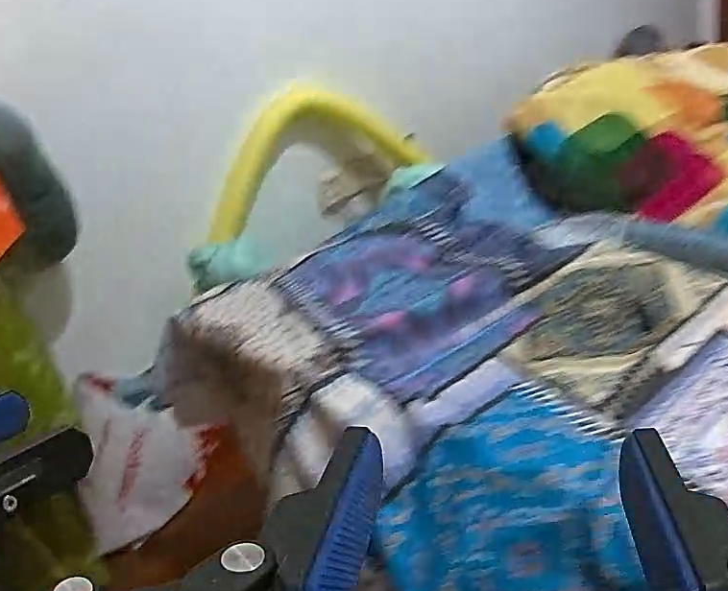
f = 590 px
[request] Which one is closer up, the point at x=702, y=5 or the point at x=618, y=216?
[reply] point at x=618, y=216
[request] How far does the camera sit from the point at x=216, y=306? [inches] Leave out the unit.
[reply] 27.0
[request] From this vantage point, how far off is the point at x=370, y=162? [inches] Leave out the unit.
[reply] 60.1
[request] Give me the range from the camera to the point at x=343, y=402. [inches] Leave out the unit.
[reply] 20.1
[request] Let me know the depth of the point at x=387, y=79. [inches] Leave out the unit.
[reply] 58.1
